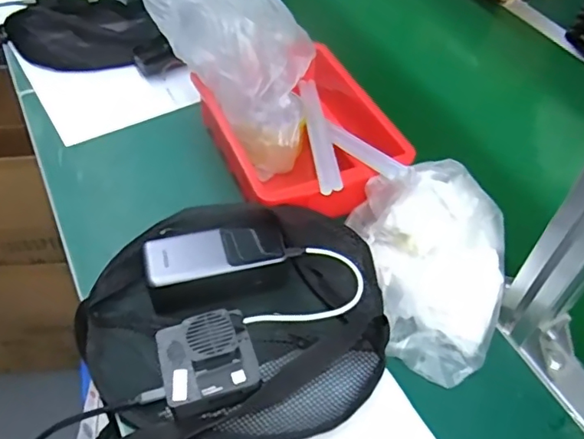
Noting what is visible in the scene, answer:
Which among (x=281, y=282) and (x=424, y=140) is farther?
(x=424, y=140)

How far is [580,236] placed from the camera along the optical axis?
403mm

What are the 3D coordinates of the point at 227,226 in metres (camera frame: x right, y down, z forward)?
(-0.063, 0.006, 0.526)

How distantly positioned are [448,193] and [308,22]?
2.738 feet

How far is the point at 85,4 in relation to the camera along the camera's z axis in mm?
803

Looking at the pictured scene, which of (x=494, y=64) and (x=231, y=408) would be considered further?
(x=494, y=64)

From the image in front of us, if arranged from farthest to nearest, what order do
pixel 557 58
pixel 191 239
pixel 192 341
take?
pixel 557 58
pixel 191 239
pixel 192 341

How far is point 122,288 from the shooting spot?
1.709ft

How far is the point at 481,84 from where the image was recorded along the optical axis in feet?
3.460

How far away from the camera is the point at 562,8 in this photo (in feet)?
3.293

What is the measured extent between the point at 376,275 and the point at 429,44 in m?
0.758

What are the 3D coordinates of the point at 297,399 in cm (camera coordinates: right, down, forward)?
(0.5, 15.4, 46.4)

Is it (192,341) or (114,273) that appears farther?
(114,273)

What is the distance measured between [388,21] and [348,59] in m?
0.114

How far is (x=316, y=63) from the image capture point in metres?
0.721

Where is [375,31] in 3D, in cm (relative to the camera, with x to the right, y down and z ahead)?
(18.0, -40.5, 117.5)

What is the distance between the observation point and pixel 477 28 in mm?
1056

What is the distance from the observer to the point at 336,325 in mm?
483

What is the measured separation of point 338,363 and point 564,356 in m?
0.208

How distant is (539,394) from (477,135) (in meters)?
0.677

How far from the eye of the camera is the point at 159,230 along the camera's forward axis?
53.1 centimetres

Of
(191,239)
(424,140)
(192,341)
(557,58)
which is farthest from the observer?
(424,140)

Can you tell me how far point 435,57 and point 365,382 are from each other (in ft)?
2.721
